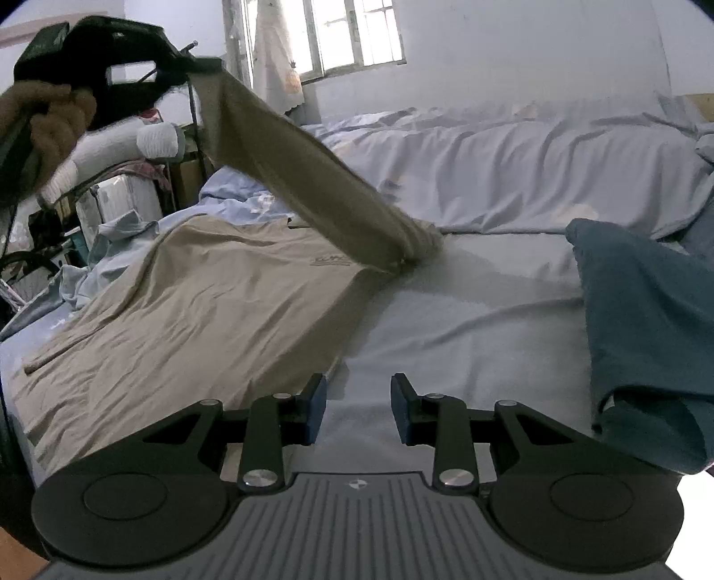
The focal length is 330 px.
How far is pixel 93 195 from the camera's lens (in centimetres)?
103.3

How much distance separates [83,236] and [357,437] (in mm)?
1835

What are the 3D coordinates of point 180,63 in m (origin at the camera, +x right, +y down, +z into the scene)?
(-0.143, -0.193, 0.191)

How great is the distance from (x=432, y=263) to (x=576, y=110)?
78.9 cm

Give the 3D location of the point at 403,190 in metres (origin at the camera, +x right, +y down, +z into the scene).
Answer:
(0.113, -0.269, 0.771)

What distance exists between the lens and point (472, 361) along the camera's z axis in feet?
0.865

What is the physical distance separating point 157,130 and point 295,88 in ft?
2.130

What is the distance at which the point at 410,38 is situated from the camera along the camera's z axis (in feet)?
3.361

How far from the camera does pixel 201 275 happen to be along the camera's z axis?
507 mm

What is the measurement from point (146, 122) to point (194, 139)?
314 mm

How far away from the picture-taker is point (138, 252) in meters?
0.606

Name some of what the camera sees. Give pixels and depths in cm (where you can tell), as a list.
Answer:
- sleeve (308, 178)
- window (352, 35)
- tan shirt (187, 307): 42.7 cm
- blue garment (646, 321)
- rumpled quilt (512, 164): 67.9 cm

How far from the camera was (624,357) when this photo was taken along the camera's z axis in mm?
171

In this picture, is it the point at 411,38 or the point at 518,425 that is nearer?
the point at 518,425

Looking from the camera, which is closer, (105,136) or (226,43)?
(105,136)

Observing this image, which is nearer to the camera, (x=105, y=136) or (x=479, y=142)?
(x=479, y=142)

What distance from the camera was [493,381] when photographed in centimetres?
24.6

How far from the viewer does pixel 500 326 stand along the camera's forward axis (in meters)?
0.305
